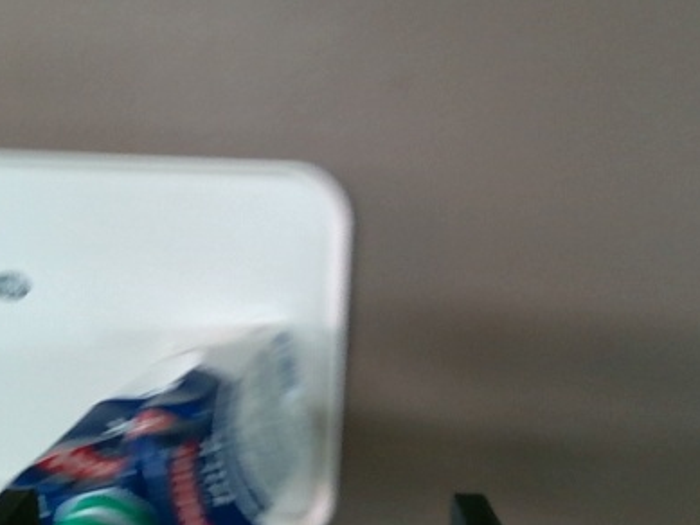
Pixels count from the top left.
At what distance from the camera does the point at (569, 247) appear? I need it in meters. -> About 0.375 metres
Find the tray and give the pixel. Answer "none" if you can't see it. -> (76, 310)
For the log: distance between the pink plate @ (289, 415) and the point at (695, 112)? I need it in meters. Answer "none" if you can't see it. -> none
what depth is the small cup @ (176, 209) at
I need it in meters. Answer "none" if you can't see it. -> none
